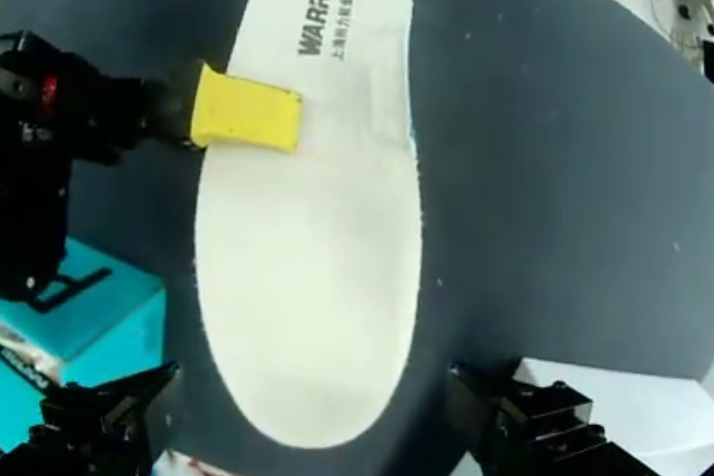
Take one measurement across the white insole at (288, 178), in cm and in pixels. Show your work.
Real span: about 7.8 cm
Edges: (201, 178), (416, 178)
Span in pixels = 416 - 201 = 215 px
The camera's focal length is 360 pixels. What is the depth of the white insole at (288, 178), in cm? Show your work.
Depth = focal length * real span / span in pixels = 360 * 7.8 / 215 = 13.1 cm
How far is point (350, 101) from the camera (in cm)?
12.6
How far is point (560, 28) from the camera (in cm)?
21.8
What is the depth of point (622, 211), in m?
0.25
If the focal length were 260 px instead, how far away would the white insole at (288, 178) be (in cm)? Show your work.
Depth = focal length * real span / span in pixels = 260 * 7.8 / 215 = 9.4 cm
